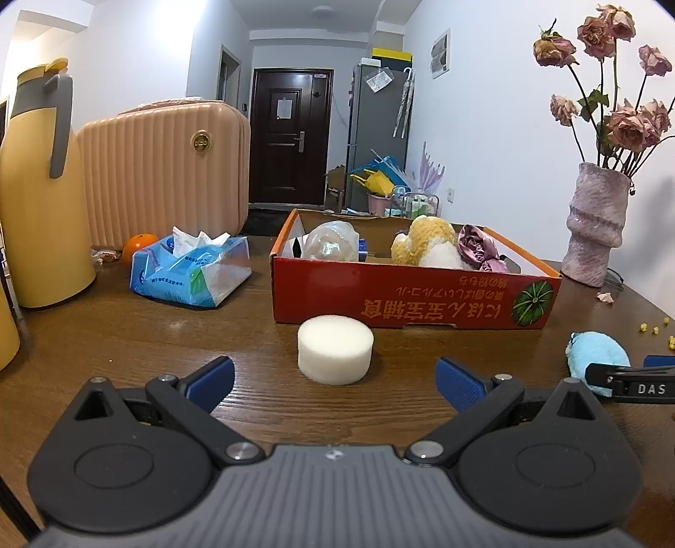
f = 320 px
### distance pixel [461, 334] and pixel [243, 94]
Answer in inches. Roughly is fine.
It's about 176in.

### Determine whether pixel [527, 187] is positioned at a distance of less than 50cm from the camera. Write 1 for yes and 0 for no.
0

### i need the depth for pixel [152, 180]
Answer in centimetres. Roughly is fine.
Its depth is about 40cm.

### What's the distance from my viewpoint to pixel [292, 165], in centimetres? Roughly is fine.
Roughly 445cm from the viewpoint.

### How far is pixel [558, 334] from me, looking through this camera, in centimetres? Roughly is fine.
I'd estimate 32cm.

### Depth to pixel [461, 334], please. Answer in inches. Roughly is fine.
Its depth is about 12in.

